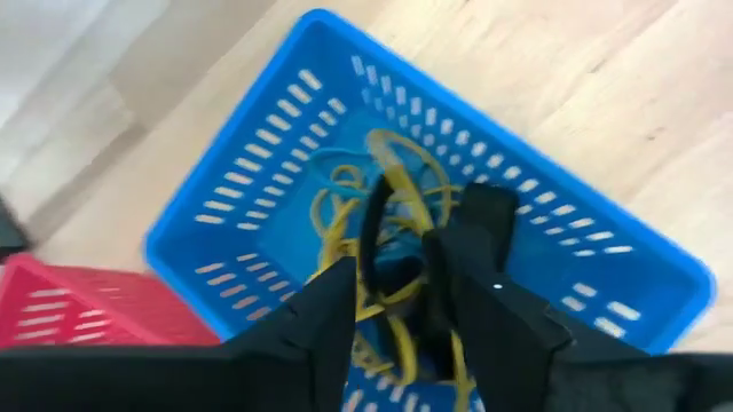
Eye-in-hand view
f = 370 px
The basket located at x=276, y=172 on the left side of the tool? Answer yes or no.
yes
Give the up/down error between the gripper's forward axis and the basket located at x=276, y=172, measured in the wrist camera view. Measure in millimeters.
up: 14
In the direction the fingers point, how far is the basket located at x=276, y=172 ahead of the jaws? Measure in millimeters. Number only.
66
